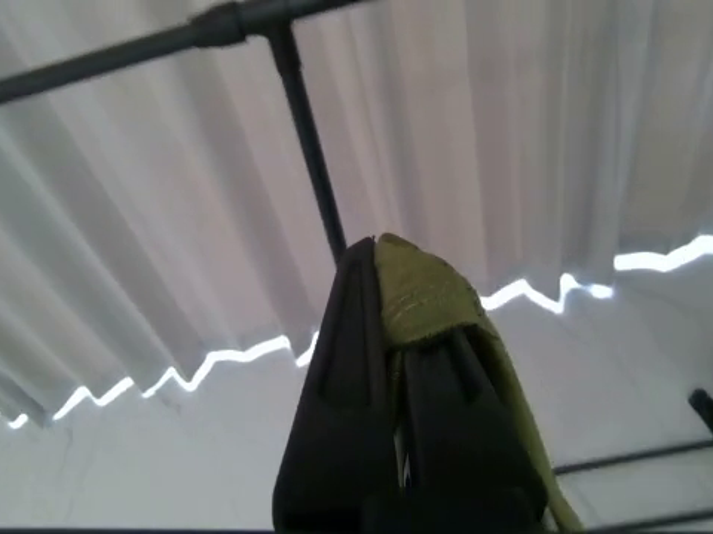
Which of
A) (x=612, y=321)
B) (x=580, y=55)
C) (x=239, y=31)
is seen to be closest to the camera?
(x=239, y=31)

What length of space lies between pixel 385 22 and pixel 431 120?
255mm

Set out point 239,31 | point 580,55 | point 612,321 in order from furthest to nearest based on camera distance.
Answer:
point 612,321, point 580,55, point 239,31

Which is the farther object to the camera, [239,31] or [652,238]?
[652,238]

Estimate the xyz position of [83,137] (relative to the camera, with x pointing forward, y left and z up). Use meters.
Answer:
(1.093, 0.635, 0.302)

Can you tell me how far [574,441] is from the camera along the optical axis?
1172mm

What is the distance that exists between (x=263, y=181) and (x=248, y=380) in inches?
25.14

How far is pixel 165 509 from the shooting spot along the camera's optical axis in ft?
4.167

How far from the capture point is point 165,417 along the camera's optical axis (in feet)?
4.821

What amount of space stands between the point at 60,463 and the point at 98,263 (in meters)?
0.675

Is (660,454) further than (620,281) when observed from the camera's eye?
No

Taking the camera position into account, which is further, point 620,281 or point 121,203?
point 620,281

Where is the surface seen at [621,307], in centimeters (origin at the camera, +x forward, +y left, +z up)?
(142.0, -76.4, -11.9)

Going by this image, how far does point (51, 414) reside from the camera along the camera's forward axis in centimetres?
155.7

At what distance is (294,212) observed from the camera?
1319 millimetres

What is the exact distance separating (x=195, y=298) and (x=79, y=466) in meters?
0.616

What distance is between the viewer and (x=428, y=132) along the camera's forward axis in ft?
3.900

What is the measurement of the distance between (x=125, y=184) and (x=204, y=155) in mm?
236

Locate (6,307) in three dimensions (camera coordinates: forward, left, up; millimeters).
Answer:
(1338, 1009, -118)

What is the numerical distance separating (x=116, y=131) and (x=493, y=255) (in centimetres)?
105.3

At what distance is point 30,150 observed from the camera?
1.074 m

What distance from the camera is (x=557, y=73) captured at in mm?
1114

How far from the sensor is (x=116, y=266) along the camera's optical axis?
50.95 inches
